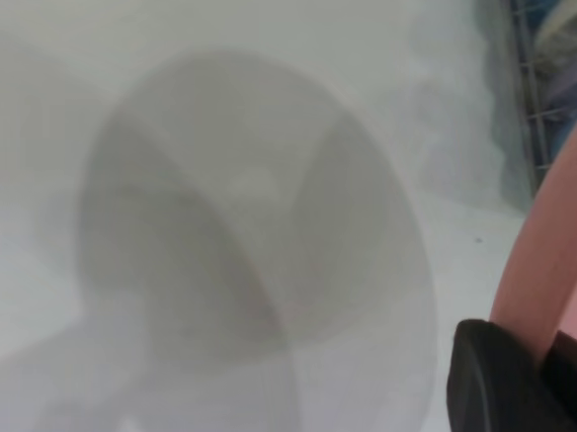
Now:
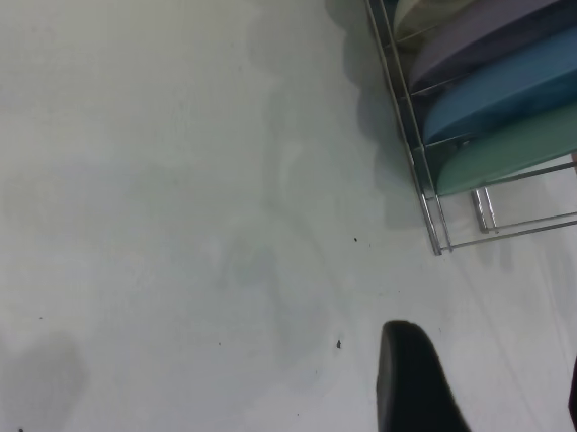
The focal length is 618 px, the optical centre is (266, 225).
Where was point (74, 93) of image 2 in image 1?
[270, 31]
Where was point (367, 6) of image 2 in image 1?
[510, 23]
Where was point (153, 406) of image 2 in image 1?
[302, 336]
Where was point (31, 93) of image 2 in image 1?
[238, 22]
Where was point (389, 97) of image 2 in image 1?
[519, 113]
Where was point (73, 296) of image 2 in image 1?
[250, 213]
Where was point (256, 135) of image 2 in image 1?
[407, 113]
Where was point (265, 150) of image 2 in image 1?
[413, 129]
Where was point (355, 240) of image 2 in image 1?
[481, 238]
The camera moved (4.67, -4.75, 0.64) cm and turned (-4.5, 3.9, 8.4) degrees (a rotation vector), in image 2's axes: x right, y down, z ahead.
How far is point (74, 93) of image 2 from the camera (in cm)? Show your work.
Match in image 1: (270, 31)
Lens distortion: small
With the camera's turn undone = (270, 31) rotated by (4.5, -3.9, -8.4) degrees = (195, -20)
Shift in x = 195 − 74 = 121 px
Pixels from centre = 195 − 266 = -71 px
Depth = (focal length × move right − pixels from centre × move ahead) ÷ shift = (618 × 4.67 − (-71) × 0.64) ÷ 121 = (2886.06 − (-45.44)) ÷ 121 = 2931.5 ÷ 121 = 24.2 cm
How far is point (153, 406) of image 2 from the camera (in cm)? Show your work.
Match in image 1: (302, 336)
Lens distortion: small
With the camera's turn undone = (302, 336) rotated by (4.5, -3.9, -8.4) degrees = (272, 283)
Shift in y = 283 − 406 = -123 px
Pixels from centre = 283 − 225 = 58 px
Depth = (focal length × move down − pixels from centre × move ahead) ÷ shift = (618 × (-4.75) − 58 × 0.64) ÷ (-123) = (-2935.5 − 37.12) ÷ (-123) = -2972.62 ÷ (-123) = 24.2 cm
